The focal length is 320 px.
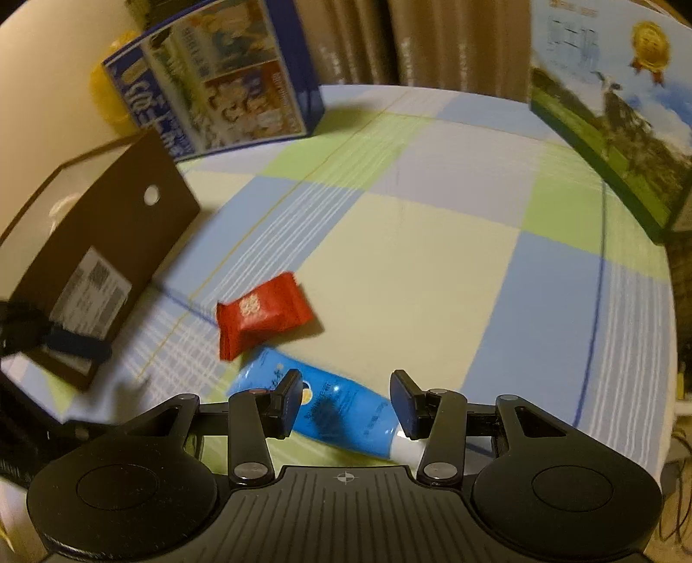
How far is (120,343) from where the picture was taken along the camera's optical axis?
0.25 m

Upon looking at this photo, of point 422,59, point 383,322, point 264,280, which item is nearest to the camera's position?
point 383,322

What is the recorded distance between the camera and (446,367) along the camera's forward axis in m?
0.18

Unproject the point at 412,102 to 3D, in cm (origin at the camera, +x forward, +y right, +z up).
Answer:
(39.8, 9.6, 28.4)

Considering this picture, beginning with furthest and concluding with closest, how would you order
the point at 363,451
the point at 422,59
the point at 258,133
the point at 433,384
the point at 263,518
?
the point at 422,59 → the point at 258,133 → the point at 433,384 → the point at 363,451 → the point at 263,518

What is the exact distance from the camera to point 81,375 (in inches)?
8.75

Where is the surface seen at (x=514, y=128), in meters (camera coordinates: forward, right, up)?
(0.320, 0.208, 0.212)

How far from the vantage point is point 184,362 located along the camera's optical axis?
22.7 cm

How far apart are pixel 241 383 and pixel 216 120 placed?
1.182 feet

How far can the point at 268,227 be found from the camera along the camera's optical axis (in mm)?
294

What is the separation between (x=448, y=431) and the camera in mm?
73

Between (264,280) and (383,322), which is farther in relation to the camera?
(264,280)

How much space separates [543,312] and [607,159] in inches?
8.09

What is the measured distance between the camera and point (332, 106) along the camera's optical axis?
0.43 meters

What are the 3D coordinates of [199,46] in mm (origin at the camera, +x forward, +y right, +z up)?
(272, -177, 306)

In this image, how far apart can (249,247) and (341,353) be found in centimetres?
14.0

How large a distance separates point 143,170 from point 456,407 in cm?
32.2

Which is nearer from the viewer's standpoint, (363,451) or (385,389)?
(363,451)

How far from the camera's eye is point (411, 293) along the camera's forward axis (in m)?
0.22

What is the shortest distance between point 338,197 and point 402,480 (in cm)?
27.6

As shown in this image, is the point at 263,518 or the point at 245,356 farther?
the point at 245,356

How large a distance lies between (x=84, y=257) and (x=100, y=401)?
0.13 meters

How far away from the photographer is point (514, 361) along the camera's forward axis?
0.579ft
